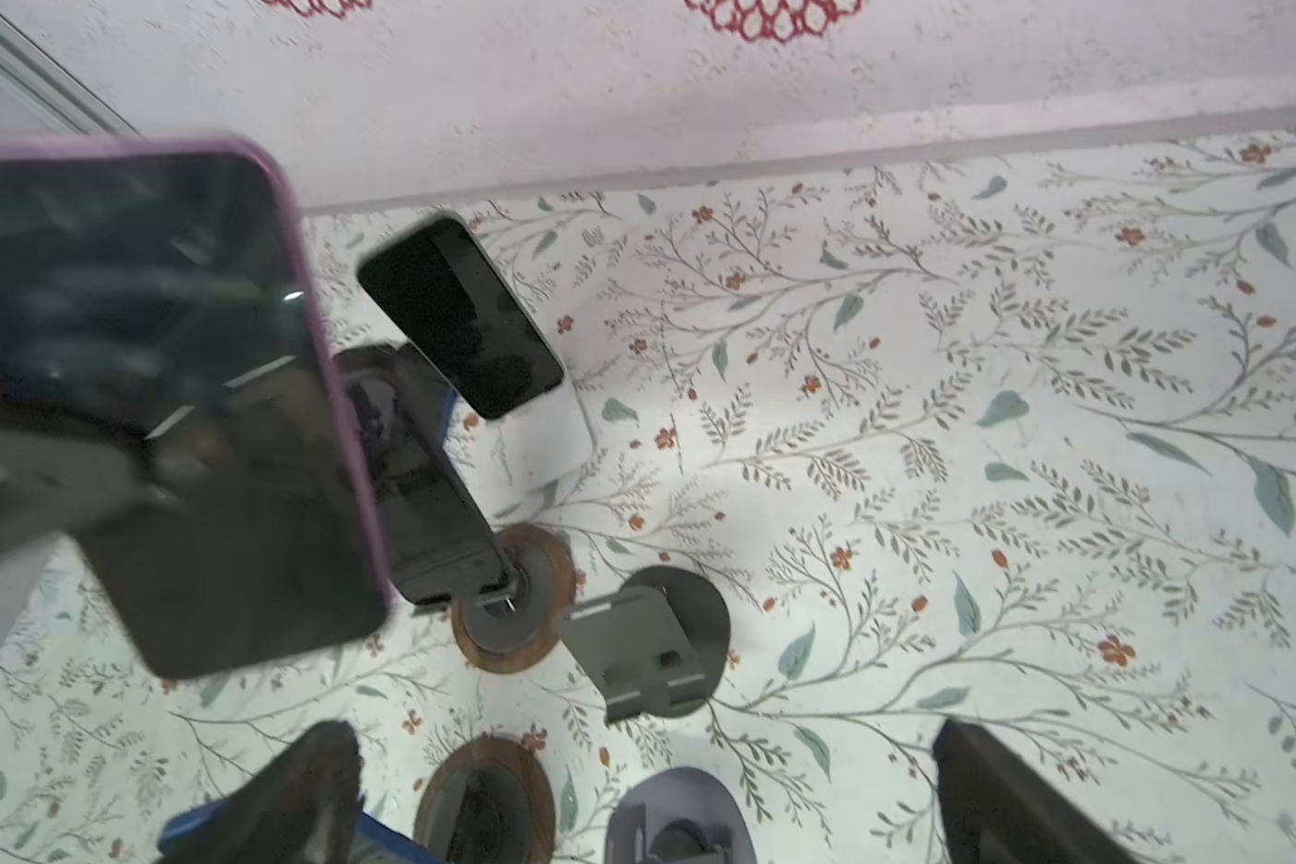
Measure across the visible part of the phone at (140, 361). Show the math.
True size: about 13.6 cm
Endpoints: (75, 139), (230, 668)
Size in pixels = sqrt((230 - 75)^2 + (668 - 139)^2) = 551 px
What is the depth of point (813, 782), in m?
0.331
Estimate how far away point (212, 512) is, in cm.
16.3
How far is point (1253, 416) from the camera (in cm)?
33.9
